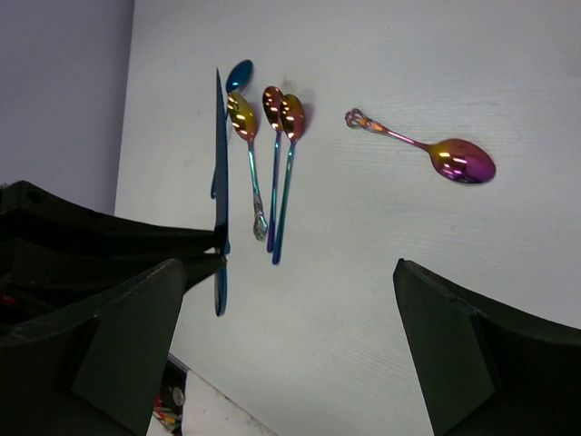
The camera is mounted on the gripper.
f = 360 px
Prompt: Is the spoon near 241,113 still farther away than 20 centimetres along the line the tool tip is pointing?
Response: Yes

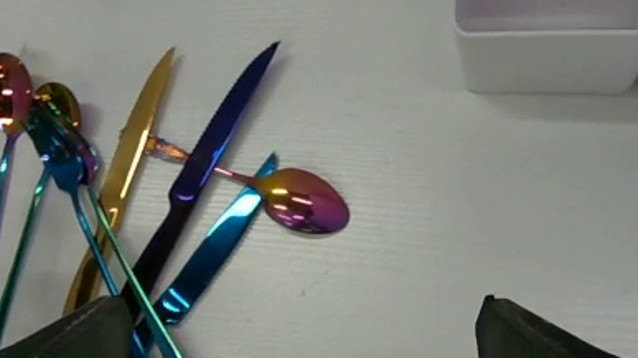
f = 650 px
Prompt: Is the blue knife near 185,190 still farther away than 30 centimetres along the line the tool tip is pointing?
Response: No

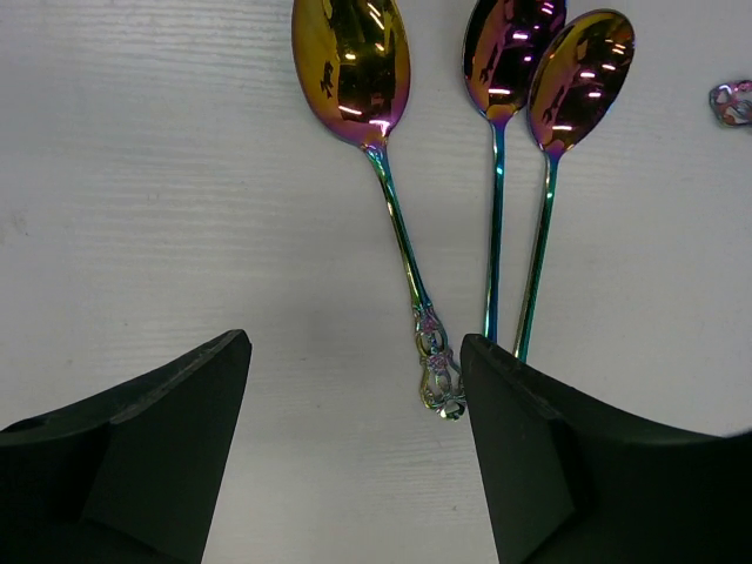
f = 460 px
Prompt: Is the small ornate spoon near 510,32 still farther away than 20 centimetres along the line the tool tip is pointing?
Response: No

